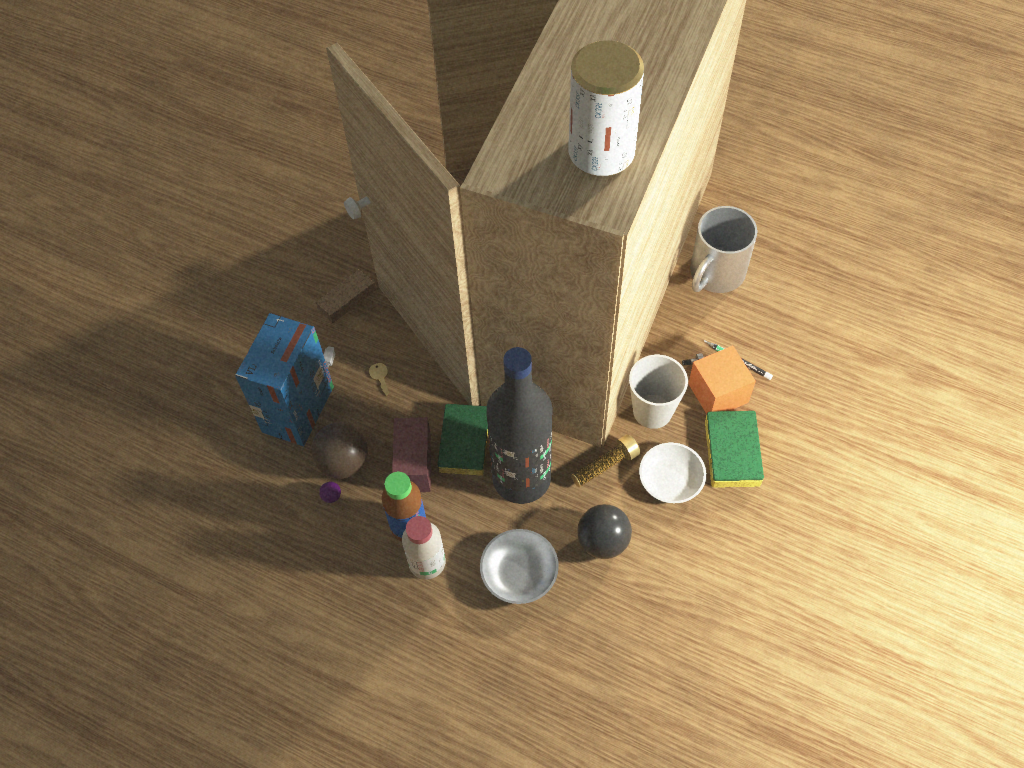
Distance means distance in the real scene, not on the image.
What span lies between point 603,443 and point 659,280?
0.737 feet

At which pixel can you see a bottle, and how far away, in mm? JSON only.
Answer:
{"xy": [520, 432], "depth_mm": 1294}

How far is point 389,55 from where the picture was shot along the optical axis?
184.4 centimetres

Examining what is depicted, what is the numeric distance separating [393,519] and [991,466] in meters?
0.766

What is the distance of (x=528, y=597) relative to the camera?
1390 mm

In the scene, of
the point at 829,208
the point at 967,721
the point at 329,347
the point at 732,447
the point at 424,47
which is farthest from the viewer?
the point at 424,47

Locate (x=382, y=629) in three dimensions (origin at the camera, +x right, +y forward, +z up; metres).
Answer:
(-0.156, 1.387, -0.297)

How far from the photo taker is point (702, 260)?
1568 millimetres

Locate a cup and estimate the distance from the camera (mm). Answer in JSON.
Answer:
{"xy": [656, 388], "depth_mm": 1518}

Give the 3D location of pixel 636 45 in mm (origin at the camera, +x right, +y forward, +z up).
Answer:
(132, 1215, 358)

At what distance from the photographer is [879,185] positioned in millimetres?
1696

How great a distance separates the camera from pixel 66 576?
4.687 ft

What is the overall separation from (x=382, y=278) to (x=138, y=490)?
42.6cm

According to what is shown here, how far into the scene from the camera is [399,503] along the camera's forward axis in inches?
53.12

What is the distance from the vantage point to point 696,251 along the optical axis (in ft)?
5.166

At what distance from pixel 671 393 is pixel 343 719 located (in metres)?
0.579

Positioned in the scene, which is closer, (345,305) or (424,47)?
(345,305)

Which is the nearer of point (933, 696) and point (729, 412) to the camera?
point (933, 696)

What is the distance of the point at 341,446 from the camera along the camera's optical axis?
1.430 meters
